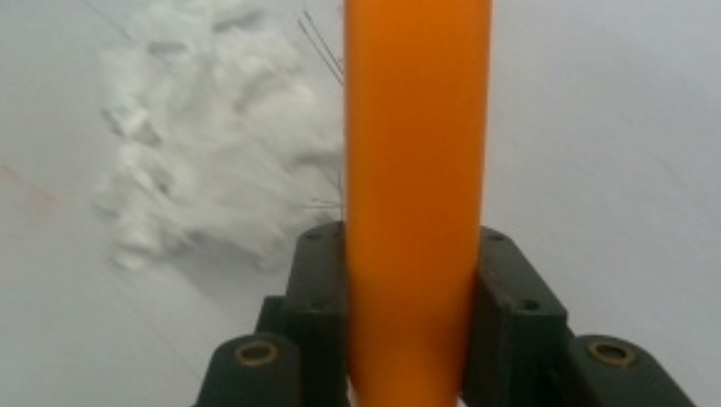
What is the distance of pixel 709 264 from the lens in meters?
0.188

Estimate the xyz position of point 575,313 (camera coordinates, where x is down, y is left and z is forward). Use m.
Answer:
(0.039, -0.075, 0.187)

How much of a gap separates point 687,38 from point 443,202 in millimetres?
209

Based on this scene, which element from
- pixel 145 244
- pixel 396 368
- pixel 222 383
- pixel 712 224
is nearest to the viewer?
pixel 222 383

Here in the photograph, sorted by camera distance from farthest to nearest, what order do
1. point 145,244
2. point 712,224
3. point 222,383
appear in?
point 145,244, point 712,224, point 222,383

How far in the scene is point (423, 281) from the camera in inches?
3.38

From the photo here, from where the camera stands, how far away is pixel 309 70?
0.840ft

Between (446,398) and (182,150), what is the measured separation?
0.192m

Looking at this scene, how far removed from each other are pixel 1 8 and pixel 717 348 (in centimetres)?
39.1

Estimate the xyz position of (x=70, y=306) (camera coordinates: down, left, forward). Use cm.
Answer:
(4.2, 11.8, 21.6)

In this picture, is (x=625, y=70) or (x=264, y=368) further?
(x=625, y=70)

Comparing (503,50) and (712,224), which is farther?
(503,50)

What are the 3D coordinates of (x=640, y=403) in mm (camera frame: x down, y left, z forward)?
(23, -32, 61)

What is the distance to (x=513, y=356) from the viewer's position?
7.4 centimetres

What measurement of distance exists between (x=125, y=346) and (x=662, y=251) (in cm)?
20.3

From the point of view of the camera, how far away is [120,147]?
0.823 feet

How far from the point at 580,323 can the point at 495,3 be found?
0.506ft

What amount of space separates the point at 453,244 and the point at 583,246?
0.131 meters

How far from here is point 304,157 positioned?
0.234 meters

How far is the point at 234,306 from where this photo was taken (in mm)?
206

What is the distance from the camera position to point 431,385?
89 mm

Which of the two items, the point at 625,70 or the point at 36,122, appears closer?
the point at 625,70

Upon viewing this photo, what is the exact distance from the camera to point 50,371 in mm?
203
